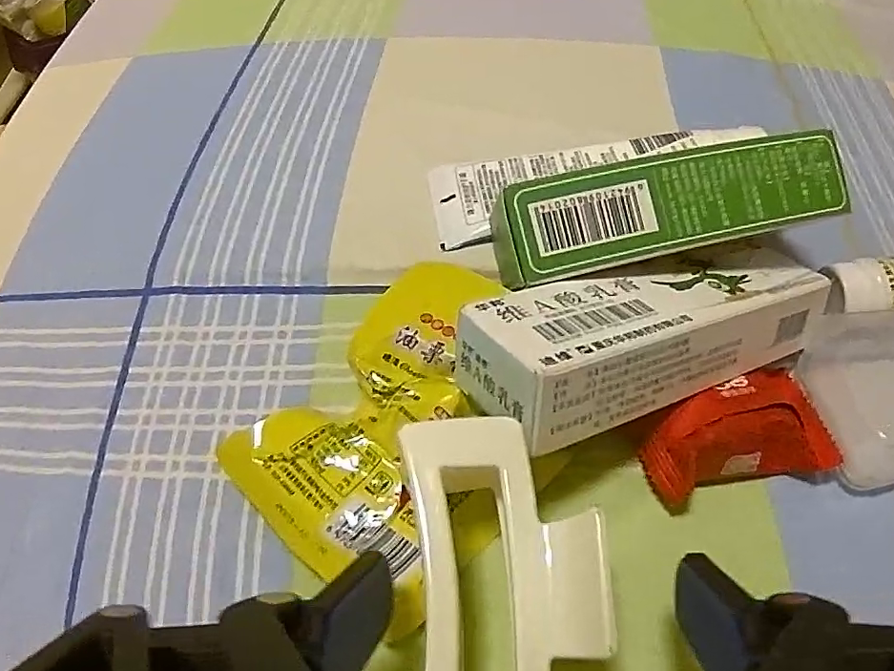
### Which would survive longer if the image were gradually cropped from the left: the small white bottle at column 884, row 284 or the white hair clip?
the small white bottle

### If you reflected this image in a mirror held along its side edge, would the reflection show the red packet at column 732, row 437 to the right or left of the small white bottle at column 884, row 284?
right

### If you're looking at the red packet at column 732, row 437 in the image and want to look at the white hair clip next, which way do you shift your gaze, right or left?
left

